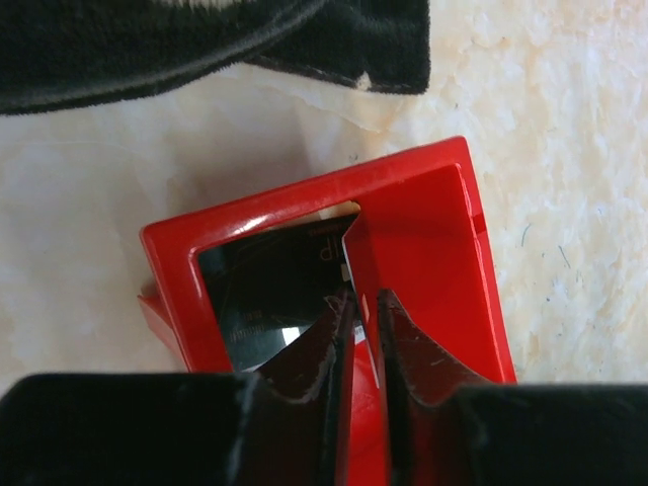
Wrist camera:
**Question:** Based on this photo, what's the distance between the spot at pixel (93, 239) and the spot at pixel (21, 400)?
A) 0.273 m
B) 0.085 m
C) 0.152 m
**Answer:** C) 0.152 m

**Question:** Distance of the spot at pixel (164, 165) from the lens?
A) 0.101 m
B) 0.185 m
**Answer:** B) 0.185 m

**Question:** Please tell me the depth of the spot at pixel (61, 127) as seen from the camera.
A) 0.168 m
B) 0.095 m
**Answer:** A) 0.168 m

